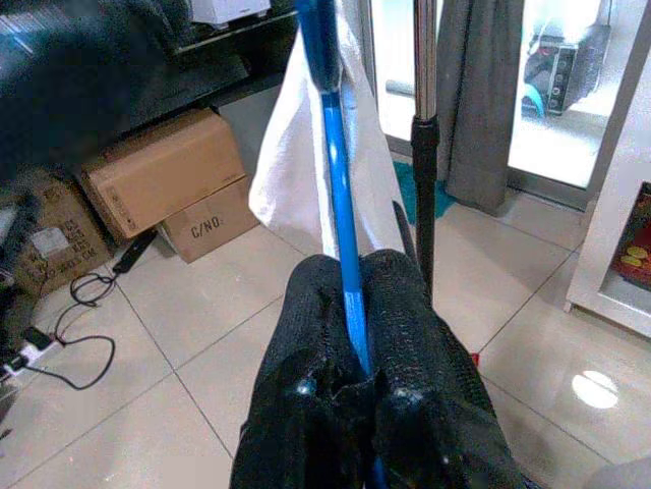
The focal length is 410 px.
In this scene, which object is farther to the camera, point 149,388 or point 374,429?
point 149,388

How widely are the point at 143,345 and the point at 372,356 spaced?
4.233 ft

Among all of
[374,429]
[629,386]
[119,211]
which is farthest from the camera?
[119,211]

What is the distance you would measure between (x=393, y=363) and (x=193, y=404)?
107.8cm

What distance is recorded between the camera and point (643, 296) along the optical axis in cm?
91.1

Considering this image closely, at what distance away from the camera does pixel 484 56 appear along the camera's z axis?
3.502ft

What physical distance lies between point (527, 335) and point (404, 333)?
1.07 metres

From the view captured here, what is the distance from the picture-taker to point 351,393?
62 mm

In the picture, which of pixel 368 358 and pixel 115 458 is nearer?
pixel 368 358

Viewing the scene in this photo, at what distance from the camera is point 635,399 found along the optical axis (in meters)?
0.86

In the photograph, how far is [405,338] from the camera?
6.5 cm

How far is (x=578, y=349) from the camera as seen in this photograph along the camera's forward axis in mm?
950

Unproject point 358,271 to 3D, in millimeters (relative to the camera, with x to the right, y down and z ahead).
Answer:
(6, 7, 79)

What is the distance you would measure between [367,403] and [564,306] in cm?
116.2

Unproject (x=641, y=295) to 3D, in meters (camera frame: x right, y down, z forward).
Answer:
(0.712, 0.138, 0.913)

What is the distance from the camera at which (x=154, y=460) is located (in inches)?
35.82

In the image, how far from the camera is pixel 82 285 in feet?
4.89
